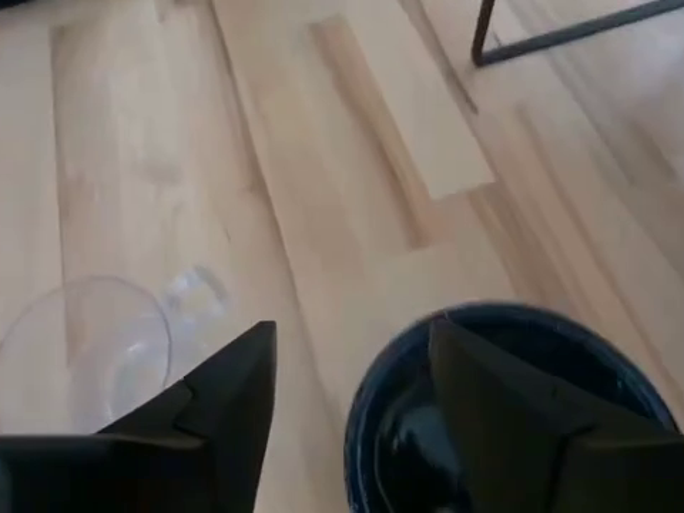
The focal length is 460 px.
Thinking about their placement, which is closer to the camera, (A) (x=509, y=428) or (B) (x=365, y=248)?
(A) (x=509, y=428)

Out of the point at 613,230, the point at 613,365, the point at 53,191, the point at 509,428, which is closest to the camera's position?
the point at 509,428

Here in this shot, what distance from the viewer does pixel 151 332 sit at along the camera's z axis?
25.7 centimetres

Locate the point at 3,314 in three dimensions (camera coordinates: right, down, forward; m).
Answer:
(-0.205, 0.035, 0.266)

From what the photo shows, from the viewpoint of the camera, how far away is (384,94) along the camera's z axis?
317 mm

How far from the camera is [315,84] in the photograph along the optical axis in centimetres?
32.5

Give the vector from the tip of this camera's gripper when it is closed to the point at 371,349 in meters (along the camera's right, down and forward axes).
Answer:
(0.010, 0.030, 0.137)

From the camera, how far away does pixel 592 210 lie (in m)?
0.271

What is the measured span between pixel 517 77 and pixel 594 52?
0.185ft

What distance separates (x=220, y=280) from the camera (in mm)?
268

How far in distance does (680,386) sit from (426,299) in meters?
0.127

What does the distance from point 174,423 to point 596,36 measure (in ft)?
1.227

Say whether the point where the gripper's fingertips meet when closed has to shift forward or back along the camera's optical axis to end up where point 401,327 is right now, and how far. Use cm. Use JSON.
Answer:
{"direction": "forward", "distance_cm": 14.1}

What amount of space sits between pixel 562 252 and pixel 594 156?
0.231 feet

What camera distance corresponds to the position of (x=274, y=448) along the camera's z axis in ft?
0.750

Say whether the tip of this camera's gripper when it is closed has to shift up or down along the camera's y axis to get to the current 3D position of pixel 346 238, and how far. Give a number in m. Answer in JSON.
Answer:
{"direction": "up", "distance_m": 0.030}

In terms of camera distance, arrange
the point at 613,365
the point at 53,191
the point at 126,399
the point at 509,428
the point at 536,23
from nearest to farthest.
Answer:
the point at 509,428 < the point at 613,365 < the point at 126,399 < the point at 53,191 < the point at 536,23

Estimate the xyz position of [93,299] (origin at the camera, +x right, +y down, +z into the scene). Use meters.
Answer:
(-0.149, 0.026, 0.267)

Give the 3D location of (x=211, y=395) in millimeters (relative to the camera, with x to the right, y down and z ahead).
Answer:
(-19, 21, 67)

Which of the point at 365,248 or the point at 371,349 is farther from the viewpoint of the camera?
the point at 365,248

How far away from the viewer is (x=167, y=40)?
0.354 m

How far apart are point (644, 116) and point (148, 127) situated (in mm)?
325

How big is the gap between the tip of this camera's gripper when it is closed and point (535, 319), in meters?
0.071

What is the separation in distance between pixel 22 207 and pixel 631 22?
1.433ft

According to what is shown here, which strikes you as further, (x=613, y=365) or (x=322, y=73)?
(x=322, y=73)

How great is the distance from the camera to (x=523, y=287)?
0.837 ft

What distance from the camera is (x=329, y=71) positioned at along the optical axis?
329 mm
